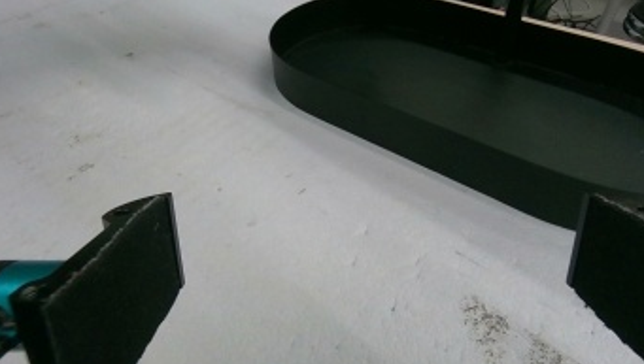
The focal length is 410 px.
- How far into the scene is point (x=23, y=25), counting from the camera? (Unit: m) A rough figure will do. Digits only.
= 0.40
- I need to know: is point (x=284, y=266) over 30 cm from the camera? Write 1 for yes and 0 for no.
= 0
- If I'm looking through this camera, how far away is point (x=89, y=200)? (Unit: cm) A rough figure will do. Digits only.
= 22
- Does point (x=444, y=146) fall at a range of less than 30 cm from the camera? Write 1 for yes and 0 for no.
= 1
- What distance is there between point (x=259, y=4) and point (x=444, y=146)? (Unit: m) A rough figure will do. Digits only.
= 0.29
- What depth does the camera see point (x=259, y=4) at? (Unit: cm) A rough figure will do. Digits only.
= 42
